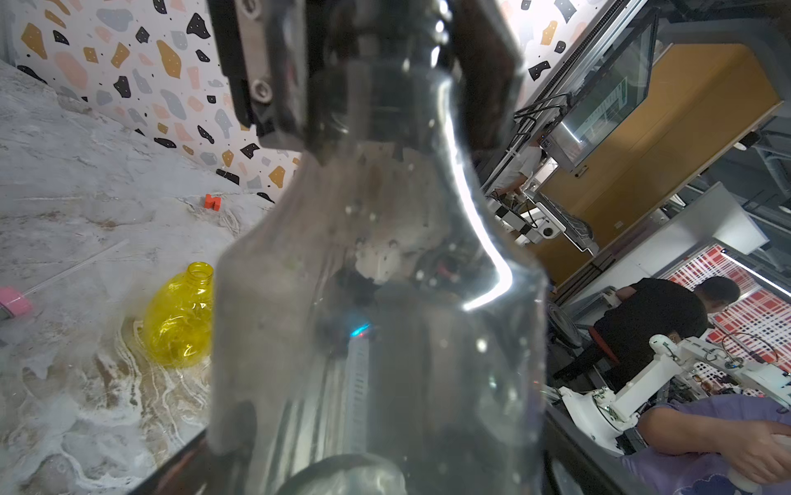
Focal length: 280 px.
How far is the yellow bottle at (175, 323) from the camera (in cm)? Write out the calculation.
Real size ≈ 11.4 cm
Opposite edges: (174, 368), (178, 274)
Size in the image = sqrt((178 - 174)^2 + (368 - 274)^2) = 94 px
Distance = focal length * real size / size in the image = 280 * 11.4 / 94 = 34.0 cm
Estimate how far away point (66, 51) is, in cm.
56.4
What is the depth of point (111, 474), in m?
0.268
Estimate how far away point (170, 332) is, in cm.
33.1
